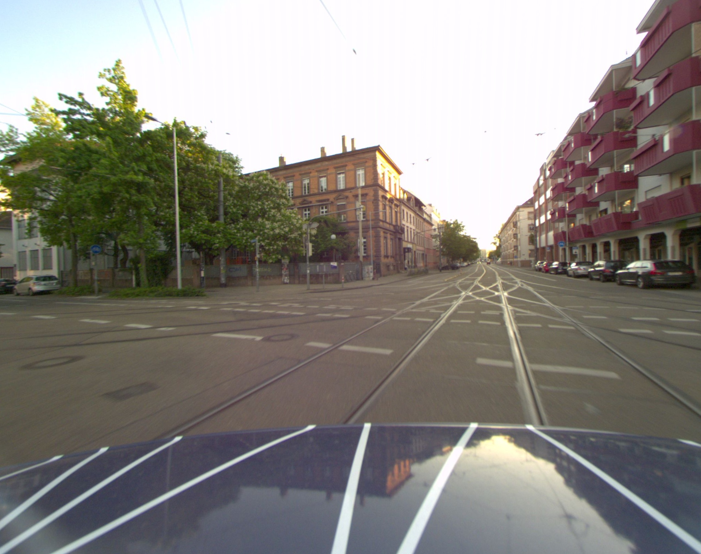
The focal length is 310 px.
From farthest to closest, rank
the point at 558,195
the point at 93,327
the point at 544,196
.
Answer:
the point at 544,196 > the point at 558,195 > the point at 93,327

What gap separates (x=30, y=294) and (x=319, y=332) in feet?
98.2

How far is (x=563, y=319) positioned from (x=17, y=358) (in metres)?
12.9

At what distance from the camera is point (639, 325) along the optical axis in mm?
7365

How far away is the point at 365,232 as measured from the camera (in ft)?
121

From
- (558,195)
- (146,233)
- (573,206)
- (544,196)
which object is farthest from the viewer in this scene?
(544,196)

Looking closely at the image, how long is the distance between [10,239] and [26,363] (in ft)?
179

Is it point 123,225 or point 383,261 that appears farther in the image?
point 383,261

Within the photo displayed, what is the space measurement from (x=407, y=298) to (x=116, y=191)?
54.8 feet

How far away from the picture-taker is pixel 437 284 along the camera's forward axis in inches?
897

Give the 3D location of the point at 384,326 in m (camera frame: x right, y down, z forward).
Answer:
(0.94, 1.33, 8.54)

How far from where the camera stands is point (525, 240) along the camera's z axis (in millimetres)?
76355

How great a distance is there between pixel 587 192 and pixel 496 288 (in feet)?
57.1

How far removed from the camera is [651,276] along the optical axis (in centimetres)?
1433

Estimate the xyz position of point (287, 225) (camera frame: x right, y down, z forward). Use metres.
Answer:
(-4.73, -3.95, 24.44)

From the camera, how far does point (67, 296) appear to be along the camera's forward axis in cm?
2334

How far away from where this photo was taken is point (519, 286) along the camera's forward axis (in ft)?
61.0

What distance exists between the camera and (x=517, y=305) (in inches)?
451

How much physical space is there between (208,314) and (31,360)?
5.48 meters

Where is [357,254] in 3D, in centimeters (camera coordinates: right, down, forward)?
(93, -280, 3873)

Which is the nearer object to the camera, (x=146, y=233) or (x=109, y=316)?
(x=109, y=316)

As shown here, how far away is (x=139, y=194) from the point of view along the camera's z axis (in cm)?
2003

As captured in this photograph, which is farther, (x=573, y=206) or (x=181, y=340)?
(x=573, y=206)
